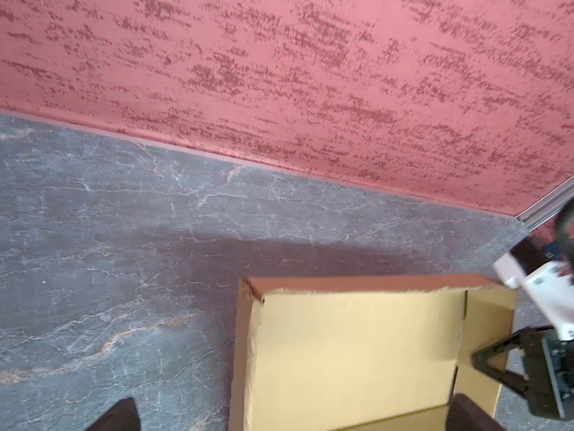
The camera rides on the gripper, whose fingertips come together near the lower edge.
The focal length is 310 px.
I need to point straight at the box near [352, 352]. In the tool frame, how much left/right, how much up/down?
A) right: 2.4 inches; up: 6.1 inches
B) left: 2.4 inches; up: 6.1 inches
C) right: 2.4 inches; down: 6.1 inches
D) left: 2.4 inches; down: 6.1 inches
C)
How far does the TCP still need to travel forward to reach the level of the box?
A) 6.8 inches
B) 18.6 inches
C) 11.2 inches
A)
